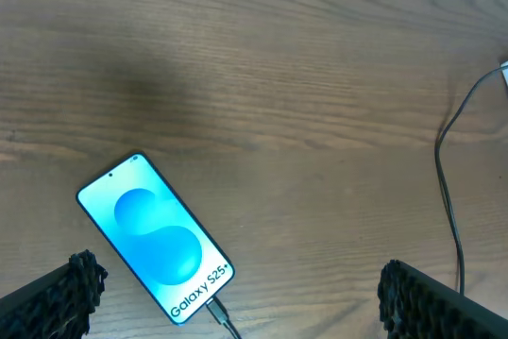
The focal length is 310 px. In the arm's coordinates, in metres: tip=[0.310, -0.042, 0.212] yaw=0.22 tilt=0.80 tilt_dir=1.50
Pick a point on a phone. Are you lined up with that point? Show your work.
Phone: pixel (159, 243)
Where the gripper would land if lowered straight down: (175, 268)
Offset right in the picture ≈ -0.016 m
Offset up in the picture ≈ 0.023 m
Picture right, in the arm's axes = (cos(yaw), sin(yaw)) = (cos(0.22), sin(0.22)) = (0.976, 0.218)
Picture up, in the arm's axes = (-sin(yaw), cos(yaw)) = (-0.218, 0.976)
Move = offset right · picture right + offset up · picture up = -0.016 · (0.976, 0.218) + 0.023 · (-0.218, 0.976) = (-0.021, 0.019) m
Target = tip + move = (0.310, -0.042) + (-0.021, 0.019) = (0.289, -0.023) m
Distance to move = √((-0.021)² + 0.019²) = 0.028 m
Lined up (within 0.02 m)? 0.028 ≥ 0.02, so no
